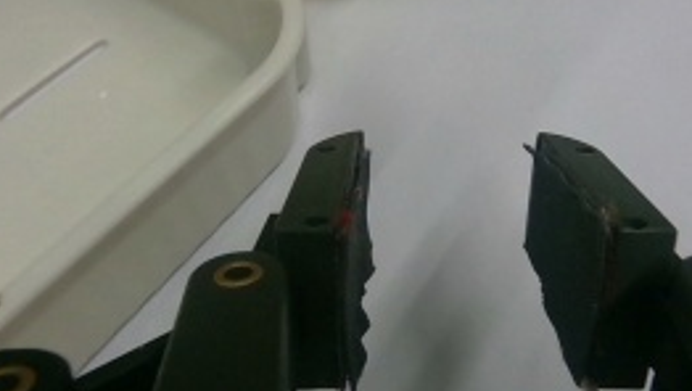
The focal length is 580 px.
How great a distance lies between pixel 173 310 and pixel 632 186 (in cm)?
10.3

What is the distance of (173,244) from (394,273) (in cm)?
5.1

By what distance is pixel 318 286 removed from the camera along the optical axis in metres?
0.07

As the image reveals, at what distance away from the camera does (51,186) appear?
15.1 cm

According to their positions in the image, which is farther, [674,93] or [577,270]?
[674,93]

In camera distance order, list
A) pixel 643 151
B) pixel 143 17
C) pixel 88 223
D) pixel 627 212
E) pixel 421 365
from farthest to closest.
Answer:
pixel 143 17 > pixel 643 151 > pixel 421 365 > pixel 88 223 > pixel 627 212

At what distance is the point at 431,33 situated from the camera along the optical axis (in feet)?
0.56

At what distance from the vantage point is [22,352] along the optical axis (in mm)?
65

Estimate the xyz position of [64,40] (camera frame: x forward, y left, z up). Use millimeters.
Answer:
(175, 83, 46)

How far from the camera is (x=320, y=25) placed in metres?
0.17

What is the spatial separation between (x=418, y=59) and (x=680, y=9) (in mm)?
89

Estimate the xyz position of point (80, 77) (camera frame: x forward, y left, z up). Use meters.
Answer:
(0.168, 0.075, 0.034)

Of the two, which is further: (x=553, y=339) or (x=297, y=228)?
(x=553, y=339)

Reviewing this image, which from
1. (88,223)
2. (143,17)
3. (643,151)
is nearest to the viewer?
(88,223)

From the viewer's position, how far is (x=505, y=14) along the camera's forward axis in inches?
6.90

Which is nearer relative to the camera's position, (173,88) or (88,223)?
(88,223)

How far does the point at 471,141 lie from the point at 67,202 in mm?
105

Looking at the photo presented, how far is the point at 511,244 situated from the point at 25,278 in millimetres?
101

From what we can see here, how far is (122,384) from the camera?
6.8 centimetres

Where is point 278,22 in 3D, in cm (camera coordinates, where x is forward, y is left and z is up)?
(13.6, 1.6, 4.1)

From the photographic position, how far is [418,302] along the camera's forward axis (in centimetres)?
13.3

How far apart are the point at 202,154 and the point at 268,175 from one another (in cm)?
3.5

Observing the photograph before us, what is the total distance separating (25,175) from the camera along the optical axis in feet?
0.50
